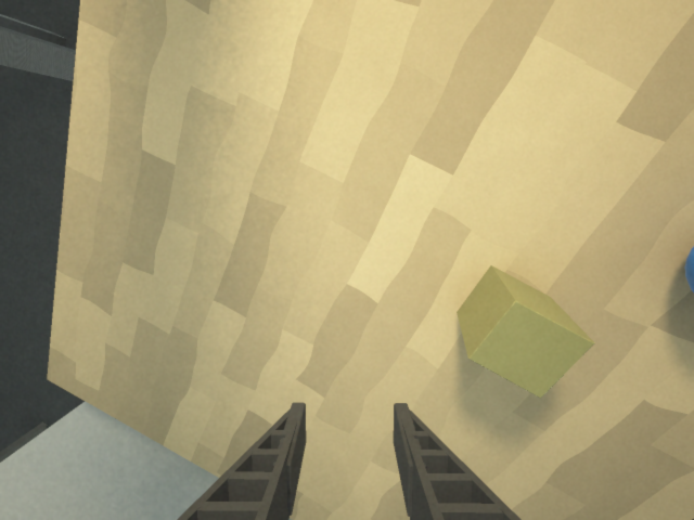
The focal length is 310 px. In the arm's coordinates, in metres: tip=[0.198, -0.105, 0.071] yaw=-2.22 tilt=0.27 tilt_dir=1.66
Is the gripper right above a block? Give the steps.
Block: at (519, 333)
Going straight down, the gripper lands at: (382, 297)
Offset right in the picture: about 0.091 m
Offset up in the picture: about 0.015 m, ignoring height (the point only appears below the landing spot because of the viewpoint)
Picture right, in the arm's axes = (cos(yaw), sin(yaw)) = (cos(-2.22), sin(-2.22)) = (-0.605, -0.797)
Picture up, in the arm's axes = (-sin(yaw), cos(yaw)) = (0.797, -0.605)
Move = offset right * picture right + offset up * picture up = 0.091 * (-0.605, -0.797) + 0.015 * (0.797, -0.605) = (-0.043, -0.082) m
New position = tip + move = (0.198, -0.105) + (-0.043, -0.082) = (0.155, -0.187) m
Length of the move = sqrt((-0.043)^2 + (-0.082)^2) = 0.093 m
Lined up (within 0.02 m)? 0.093 >= 0.02, so no
